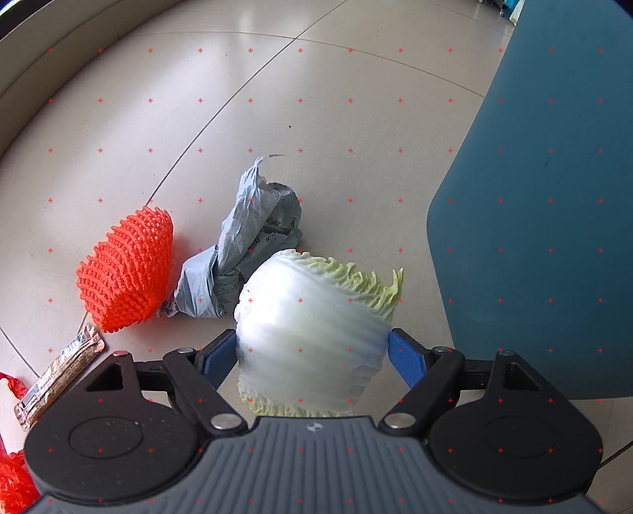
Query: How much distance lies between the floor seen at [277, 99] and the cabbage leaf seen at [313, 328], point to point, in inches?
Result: About 11.2 inches.
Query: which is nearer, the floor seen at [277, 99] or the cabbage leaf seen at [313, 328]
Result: The cabbage leaf.
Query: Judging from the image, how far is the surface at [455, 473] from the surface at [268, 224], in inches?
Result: About 7.2 inches.
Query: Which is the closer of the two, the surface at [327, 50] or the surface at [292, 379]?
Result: The surface at [292, 379].
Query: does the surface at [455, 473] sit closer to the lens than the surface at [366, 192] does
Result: Yes.
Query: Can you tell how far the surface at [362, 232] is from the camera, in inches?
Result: About 9.5 inches.
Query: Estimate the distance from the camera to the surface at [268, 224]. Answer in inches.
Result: About 7.9 inches.
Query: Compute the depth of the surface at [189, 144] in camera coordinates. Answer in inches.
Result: About 10.7 inches.
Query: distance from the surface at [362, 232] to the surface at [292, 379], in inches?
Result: About 6.0 inches.
